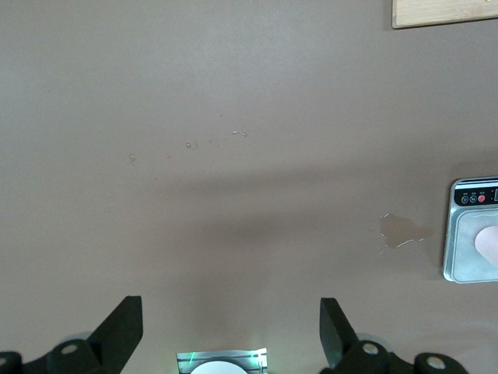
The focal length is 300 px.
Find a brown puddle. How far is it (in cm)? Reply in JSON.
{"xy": [398, 230], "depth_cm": 56.3}
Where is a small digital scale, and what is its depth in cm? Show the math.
Location: (471, 248)
Edge pixels: (470, 178), (470, 282)
Span in the image = 282 − 178 = 104 px
True span ≈ 19.6 cm
Depth = focal length × true span ÷ span in the image = 300 × 19.6 ÷ 104 = 56.5 cm
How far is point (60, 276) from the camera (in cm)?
59.3
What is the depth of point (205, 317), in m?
0.617
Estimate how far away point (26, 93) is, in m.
0.499
